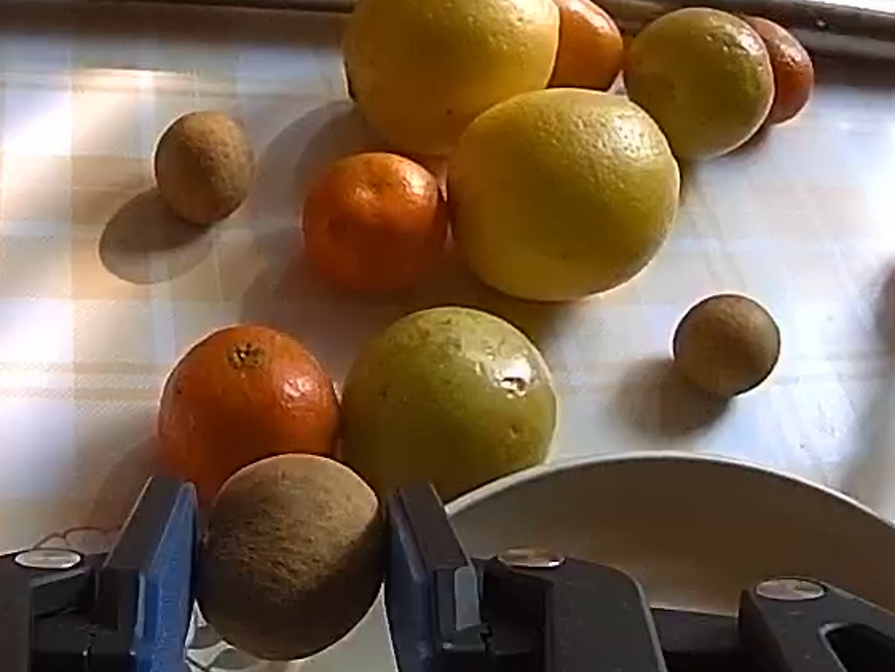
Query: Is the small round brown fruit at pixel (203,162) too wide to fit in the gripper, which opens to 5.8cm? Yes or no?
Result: No.
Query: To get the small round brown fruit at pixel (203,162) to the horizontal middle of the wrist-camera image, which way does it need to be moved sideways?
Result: right
